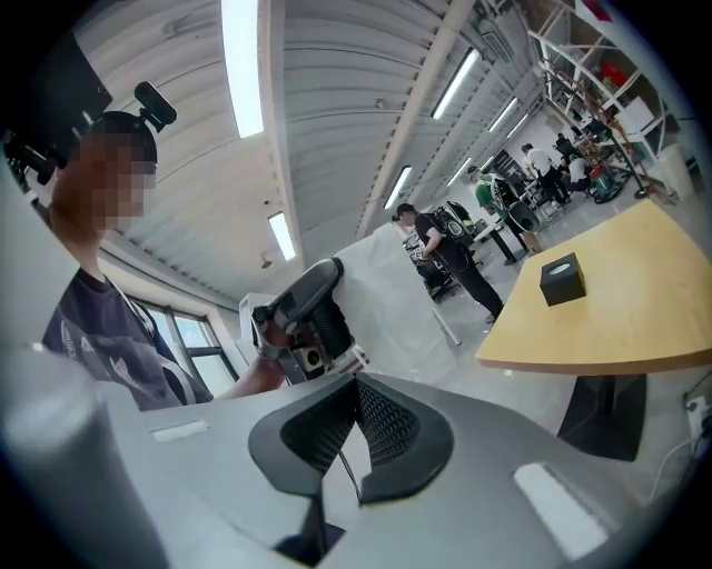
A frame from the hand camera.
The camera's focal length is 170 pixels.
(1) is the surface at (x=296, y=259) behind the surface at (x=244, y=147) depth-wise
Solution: Yep
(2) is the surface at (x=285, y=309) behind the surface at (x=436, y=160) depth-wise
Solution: Nope
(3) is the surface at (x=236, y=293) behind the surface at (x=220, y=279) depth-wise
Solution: Yep
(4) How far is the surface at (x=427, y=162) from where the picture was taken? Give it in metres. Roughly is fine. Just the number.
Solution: 3.5
